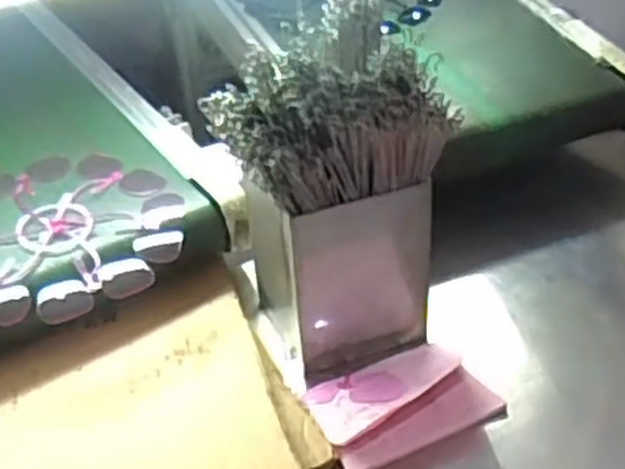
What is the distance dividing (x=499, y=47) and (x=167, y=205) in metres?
0.559

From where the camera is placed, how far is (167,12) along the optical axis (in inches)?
48.94

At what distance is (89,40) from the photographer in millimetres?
1210

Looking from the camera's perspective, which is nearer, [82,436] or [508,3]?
[82,436]

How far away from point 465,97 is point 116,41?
0.513 metres

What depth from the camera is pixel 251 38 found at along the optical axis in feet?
4.257

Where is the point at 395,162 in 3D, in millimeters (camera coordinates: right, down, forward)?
(79, -68, 795)

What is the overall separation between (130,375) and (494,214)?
0.565m

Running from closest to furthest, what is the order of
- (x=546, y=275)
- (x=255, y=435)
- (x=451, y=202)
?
(x=255, y=435), (x=546, y=275), (x=451, y=202)

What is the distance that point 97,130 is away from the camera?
1077mm

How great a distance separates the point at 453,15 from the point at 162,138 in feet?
1.612

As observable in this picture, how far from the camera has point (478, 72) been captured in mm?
1153

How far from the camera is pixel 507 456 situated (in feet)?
2.606

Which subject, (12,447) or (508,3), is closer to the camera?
(12,447)

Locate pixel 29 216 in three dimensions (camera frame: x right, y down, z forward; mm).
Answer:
(-322, -21, 951)

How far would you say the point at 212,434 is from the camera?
2.613ft

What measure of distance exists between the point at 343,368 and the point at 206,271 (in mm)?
225

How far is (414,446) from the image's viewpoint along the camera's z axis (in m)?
0.789

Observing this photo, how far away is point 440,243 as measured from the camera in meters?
1.162

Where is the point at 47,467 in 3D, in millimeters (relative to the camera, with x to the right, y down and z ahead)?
(-247, 217, 777)

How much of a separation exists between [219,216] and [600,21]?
32.69 inches

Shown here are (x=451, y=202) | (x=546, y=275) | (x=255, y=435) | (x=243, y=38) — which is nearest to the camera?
(x=255, y=435)
